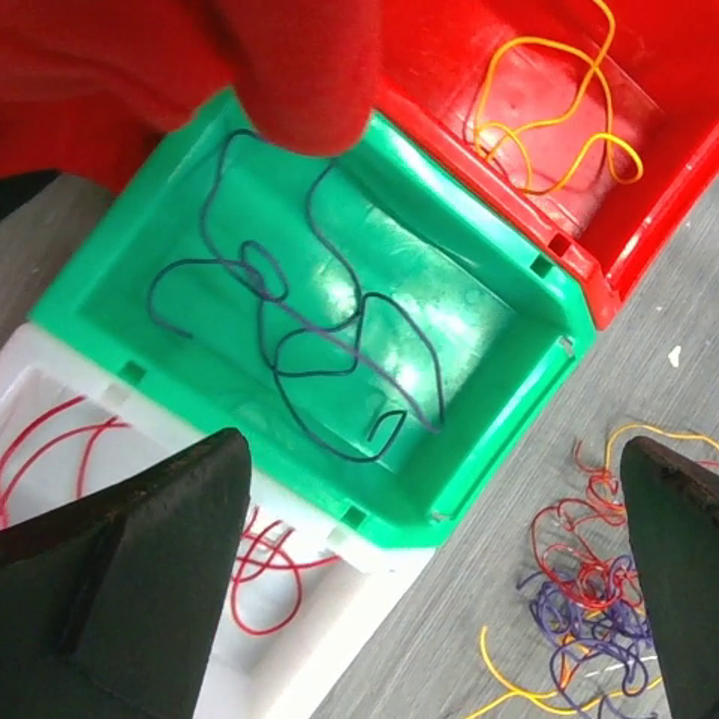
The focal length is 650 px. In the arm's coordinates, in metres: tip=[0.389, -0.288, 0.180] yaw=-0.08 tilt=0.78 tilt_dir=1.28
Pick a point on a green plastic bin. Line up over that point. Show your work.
Green plastic bin: at (397, 228)
Spot straight below the gripper: (368, 364)
Gap right in the image ≈ 0.014 m
Gap up in the image ≈ 0.062 m
Image right, in the arm's axes = (cos(yaw), sin(yaw)) = (cos(-0.08), sin(-0.08)) = (0.997, -0.080)
Image up, in the arm's axes = (-sin(yaw), cos(yaw)) = (0.080, 0.997)
Move = gap right * image right + gap up * image up = 0.014 * (0.997, -0.080) + 0.062 * (0.080, 0.997) = (0.019, 0.061) m
Target = tip + move = (0.389, -0.288) + (0.019, 0.061) = (0.408, -0.227) m
Length of the move = sqrt(0.019^2 + 0.061^2) = 0.064 m
Lined up before the move (within 0.02 m)? 0.064 >= 0.02, so no
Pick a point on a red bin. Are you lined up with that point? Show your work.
Red bin: at (688, 59)
Spot straight below the gripper: (368, 364)
Gap right in the image ≈ 0.130 m
Gap up in the image ≈ 0.131 m
Image right, in the arm's axes = (cos(yaw), sin(yaw)) = (cos(-0.08), sin(-0.08)) = (0.997, -0.080)
Image up, in the arm's axes = (-sin(yaw), cos(yaw)) = (0.080, 0.997)
Move = gap right * image right + gap up * image up = 0.130 * (0.997, -0.080) + 0.131 * (0.080, 0.997) = (0.140, 0.120) m
Target = tip + move = (0.389, -0.288) + (0.140, 0.120) = (0.529, -0.168) m
Length of the move = sqrt(0.140^2 + 0.120^2) = 0.184 m
Lined up (within 0.02 m)? 0.184 >= 0.02, so no
